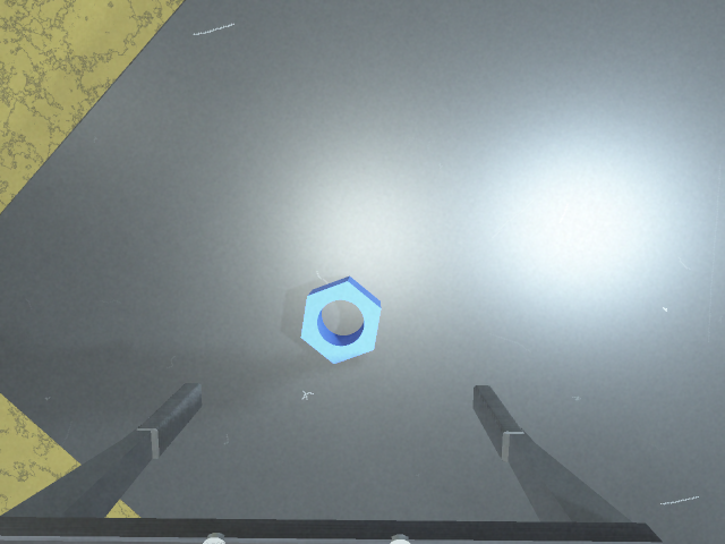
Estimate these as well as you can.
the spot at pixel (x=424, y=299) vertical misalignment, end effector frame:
up: 22 mm
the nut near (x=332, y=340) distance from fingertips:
65 mm
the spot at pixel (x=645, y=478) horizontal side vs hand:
right
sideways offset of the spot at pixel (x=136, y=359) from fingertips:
left: 121 mm
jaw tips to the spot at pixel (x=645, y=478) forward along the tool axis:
75 mm
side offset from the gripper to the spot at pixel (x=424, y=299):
right: 44 mm
